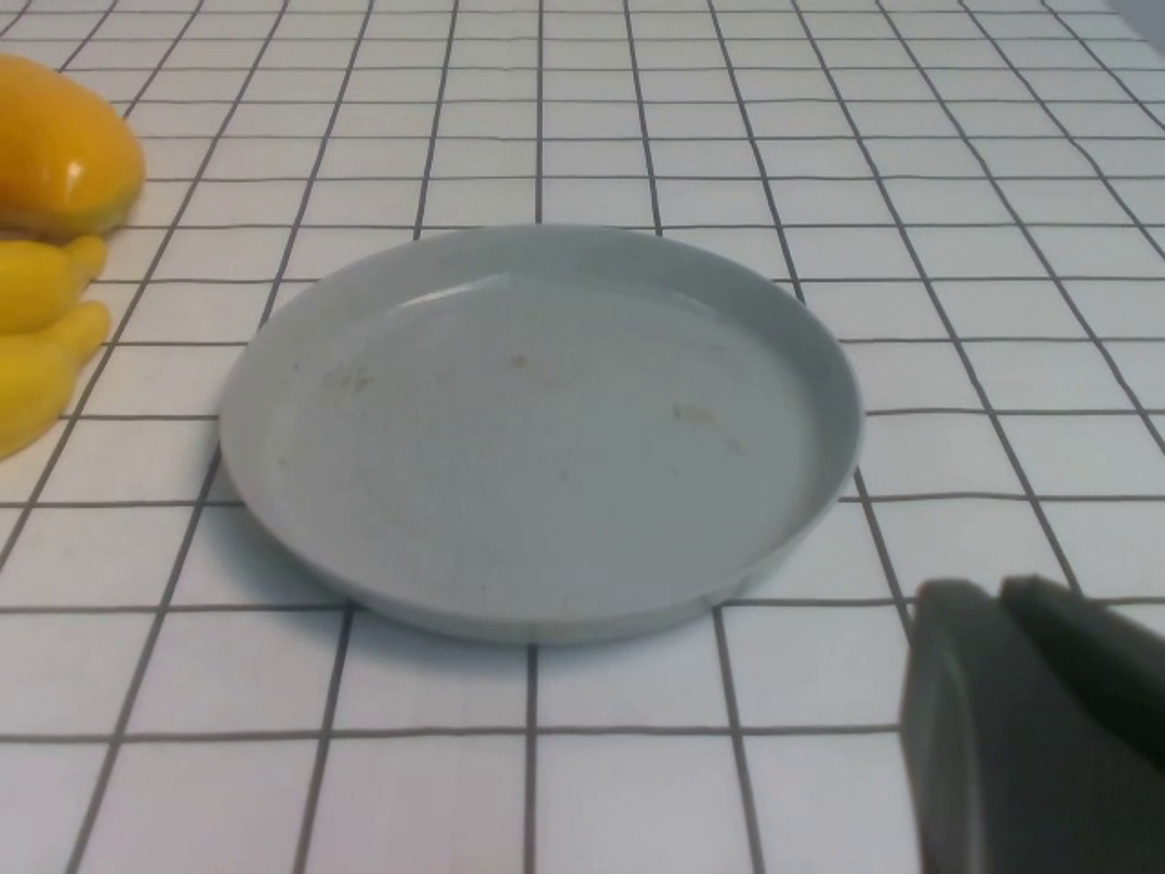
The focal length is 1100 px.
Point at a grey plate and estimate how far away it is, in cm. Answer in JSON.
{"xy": [552, 436], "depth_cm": 35.2}
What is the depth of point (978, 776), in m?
0.08
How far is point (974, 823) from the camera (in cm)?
7.1
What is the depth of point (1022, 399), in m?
0.37
